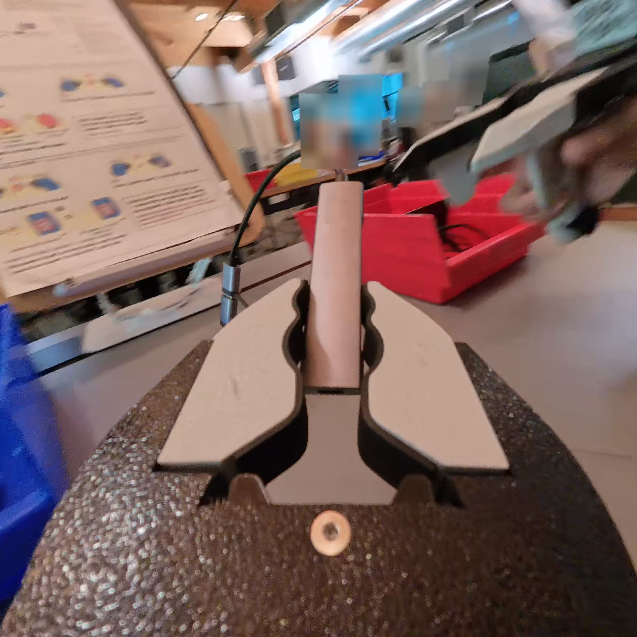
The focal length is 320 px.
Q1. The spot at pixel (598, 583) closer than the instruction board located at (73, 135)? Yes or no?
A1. yes

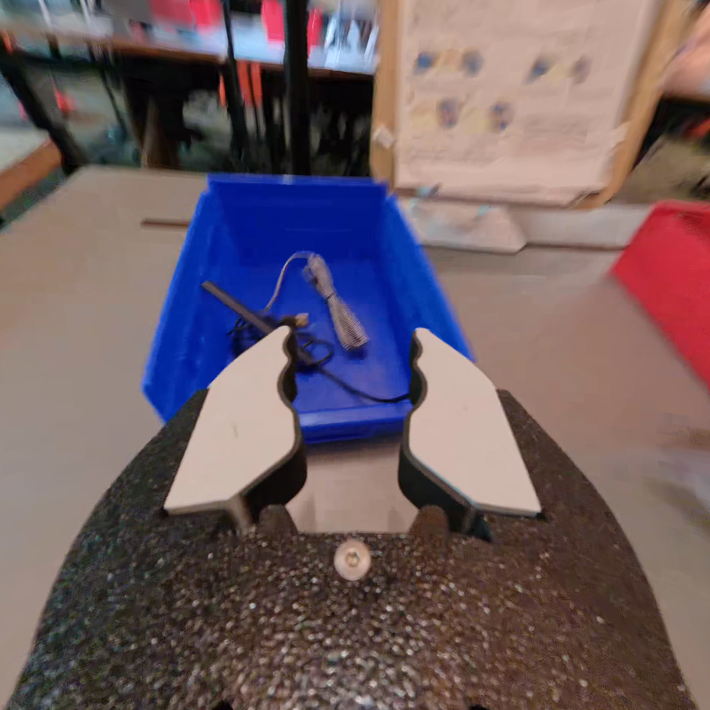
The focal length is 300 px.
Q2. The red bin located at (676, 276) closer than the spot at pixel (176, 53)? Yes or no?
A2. yes

